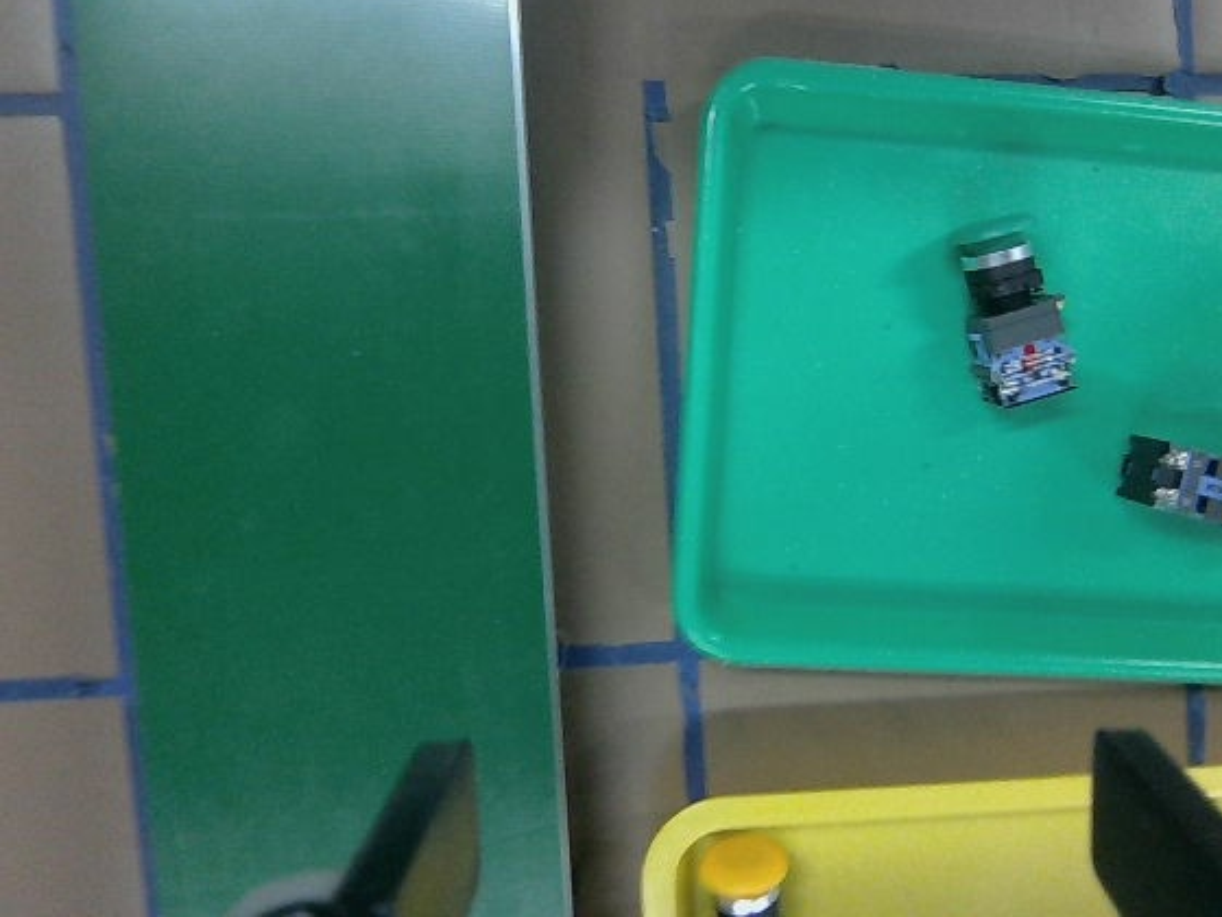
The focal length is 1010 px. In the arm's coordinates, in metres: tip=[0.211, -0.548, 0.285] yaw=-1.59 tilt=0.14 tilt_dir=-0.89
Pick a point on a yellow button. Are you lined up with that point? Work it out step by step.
Yellow button: pixel (745, 867)
Where the gripper would land: (663, 511)
Gap right in the image ~ 0.031 m
Gap up in the image ~ -0.151 m
Image right, in the arm's axes = (cos(yaw), sin(yaw)) = (cos(-1.59), sin(-1.59)) = (-0.019, -1.000)
Image up, in the arm's axes = (-sin(yaw), cos(yaw)) = (1.000, -0.019)
Move = gap right * image right + gap up * image up = 0.031 * (-0.019, -1.000) + (-0.151) * (1.000, -0.019) = (-0.152, -0.028) m
New position = tip + move = (0.211, -0.548) + (-0.152, -0.028) = (0.059, -0.576) m
Distance to move = sqrt((-0.152)**2 + (-0.028)**2) = 0.155 m
Lined up (within 0.02 m)? 0.155 >= 0.02, so no
